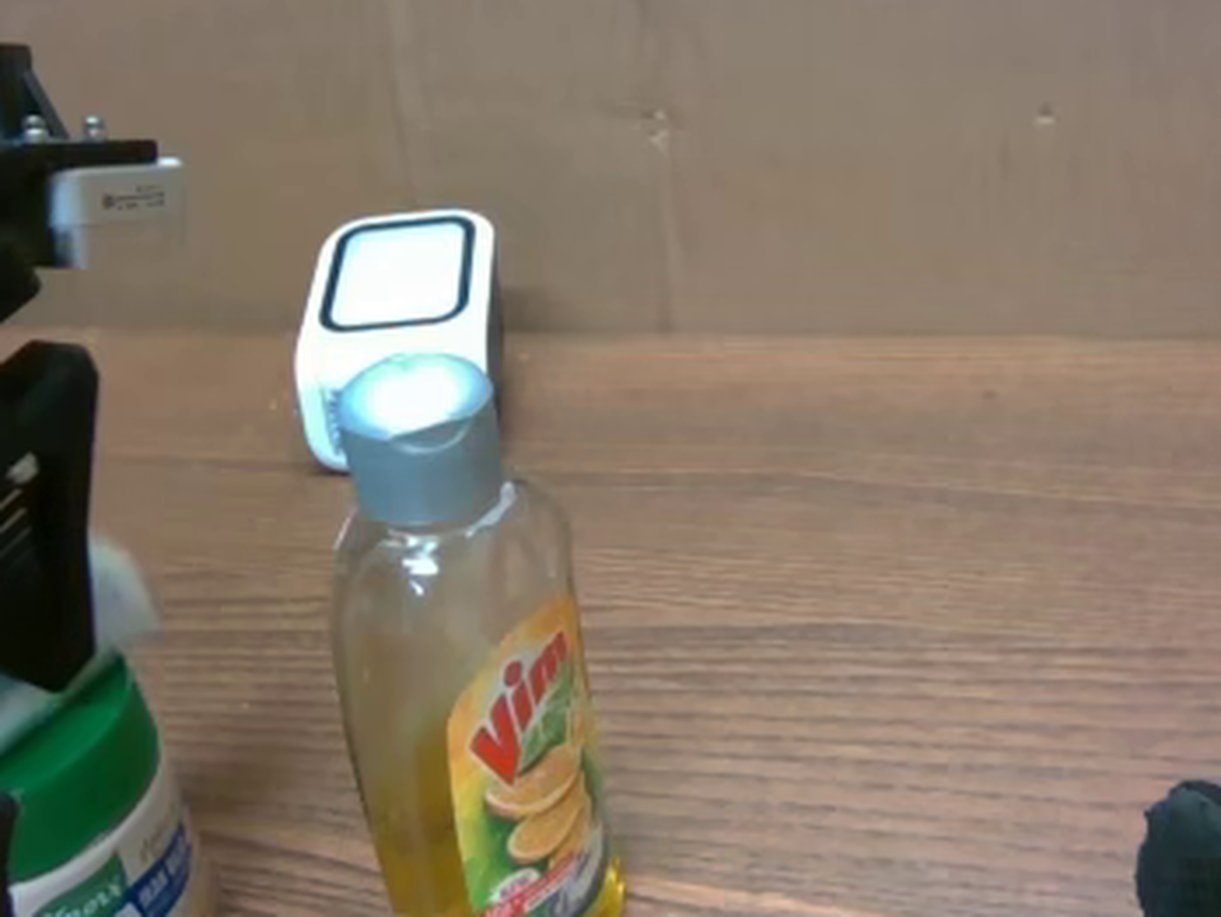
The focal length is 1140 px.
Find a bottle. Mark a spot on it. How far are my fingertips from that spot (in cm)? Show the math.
Where the fingertips would meet: pixel (599, 836), depth ≈ 9.5 cm
Bottle: pixel (467, 715), depth ≈ 22.8 cm
Ahead = object depth − fingertip depth = 22.8 − 9.5 = 13.3 cm
Right of the fingertips ≈ -2.7 cm
Down from the fingertips ≈ 2.5 cm
Straight-line distance = √(ahead² + right² + down²) = √(13.3² + (-2.7)² + 2.5²) = 13.8 cm
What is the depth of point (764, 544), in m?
0.449
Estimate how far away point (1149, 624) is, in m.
0.381
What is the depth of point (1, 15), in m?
0.678
